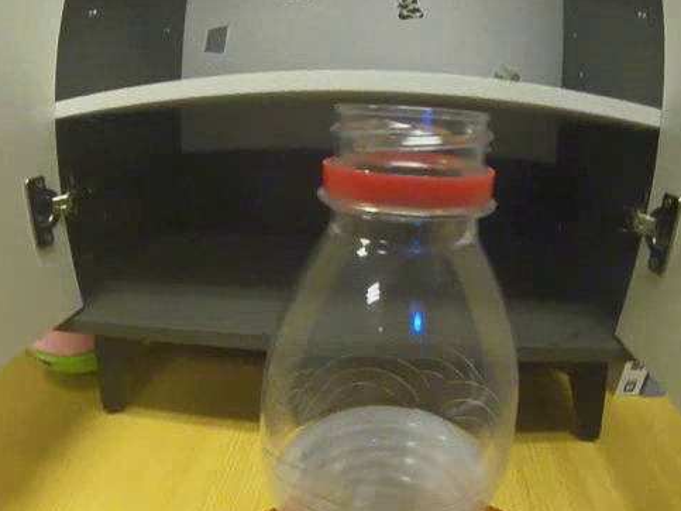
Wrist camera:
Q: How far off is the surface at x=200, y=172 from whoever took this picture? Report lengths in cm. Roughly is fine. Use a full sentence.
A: In this image, the depth of the surface at x=200, y=172 is roughly 52cm.
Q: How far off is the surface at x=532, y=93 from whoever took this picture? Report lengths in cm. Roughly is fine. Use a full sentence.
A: In this image, the depth of the surface at x=532, y=93 is roughly 24cm.
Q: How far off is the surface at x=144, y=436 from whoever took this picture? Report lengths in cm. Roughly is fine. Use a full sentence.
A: In this image, the depth of the surface at x=144, y=436 is roughly 33cm.
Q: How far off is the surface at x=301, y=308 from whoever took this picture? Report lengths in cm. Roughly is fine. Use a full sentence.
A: In this image, the depth of the surface at x=301, y=308 is roughly 9cm.
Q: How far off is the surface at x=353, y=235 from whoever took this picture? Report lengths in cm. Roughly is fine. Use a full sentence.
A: In this image, the depth of the surface at x=353, y=235 is roughly 8cm.
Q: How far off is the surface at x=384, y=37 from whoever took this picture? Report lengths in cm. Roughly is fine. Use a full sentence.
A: In this image, the depth of the surface at x=384, y=37 is roughly 48cm.
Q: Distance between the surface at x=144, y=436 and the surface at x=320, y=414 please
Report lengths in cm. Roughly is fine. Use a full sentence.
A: The 3D distance between the surface at x=144, y=436 and the surface at x=320, y=414 comes to 33cm.
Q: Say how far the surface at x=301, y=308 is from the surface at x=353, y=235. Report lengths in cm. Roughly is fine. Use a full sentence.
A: A straight line from the surface at x=301, y=308 to the surface at x=353, y=235 would be 2cm long.
